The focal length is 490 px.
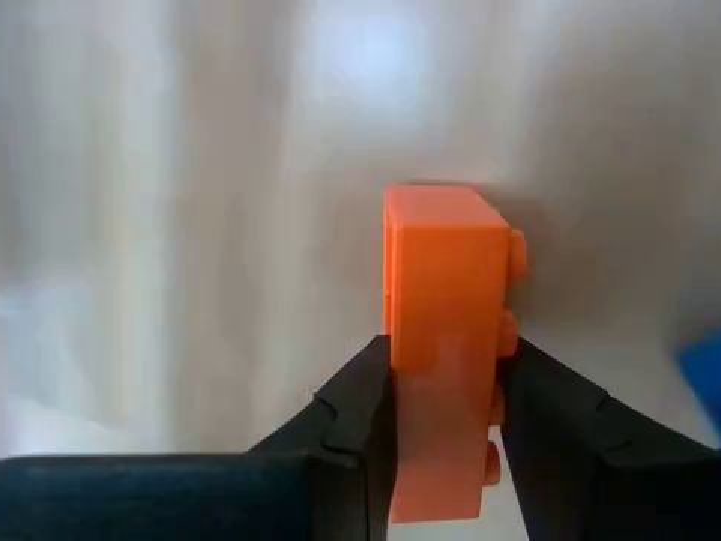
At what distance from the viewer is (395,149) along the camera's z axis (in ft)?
0.358

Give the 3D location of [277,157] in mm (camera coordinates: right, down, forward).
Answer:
(-20, -27, 118)

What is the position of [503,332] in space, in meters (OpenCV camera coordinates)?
(0.025, 0.011, 0.085)

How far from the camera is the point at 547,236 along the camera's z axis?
10.7cm

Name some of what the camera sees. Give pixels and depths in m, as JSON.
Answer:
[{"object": "orange block", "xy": [440, 322], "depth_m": 0.083}]

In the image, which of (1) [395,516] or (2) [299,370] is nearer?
(1) [395,516]

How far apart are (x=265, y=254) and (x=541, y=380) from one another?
0.253 ft

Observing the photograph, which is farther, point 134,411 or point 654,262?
point 134,411

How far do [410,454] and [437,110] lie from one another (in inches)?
2.78

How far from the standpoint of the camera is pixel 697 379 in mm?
95

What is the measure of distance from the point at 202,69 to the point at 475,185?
0.068m

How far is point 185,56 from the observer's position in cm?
11.5

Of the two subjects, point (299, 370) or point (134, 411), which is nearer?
point (299, 370)

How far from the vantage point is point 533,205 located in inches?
4.14

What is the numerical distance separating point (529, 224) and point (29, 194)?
0.135m

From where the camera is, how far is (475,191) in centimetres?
10.4

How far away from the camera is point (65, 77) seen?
0.125 meters

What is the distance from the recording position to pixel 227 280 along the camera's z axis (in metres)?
0.134
